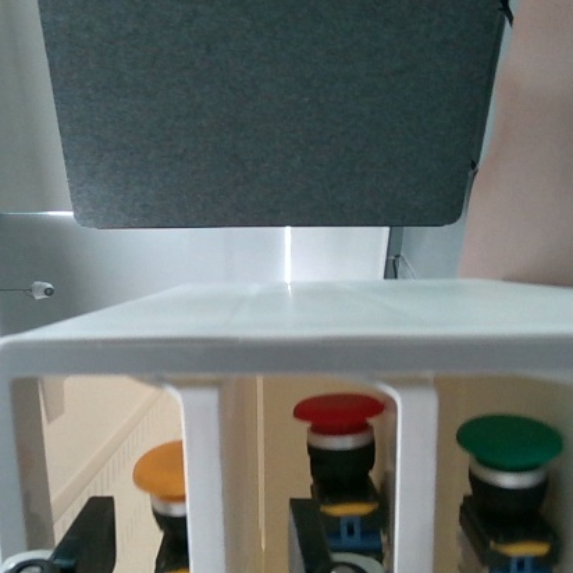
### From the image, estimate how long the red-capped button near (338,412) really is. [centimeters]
3.6cm.

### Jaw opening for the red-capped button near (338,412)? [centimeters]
1.7cm.

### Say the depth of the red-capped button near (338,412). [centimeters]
22.5cm.

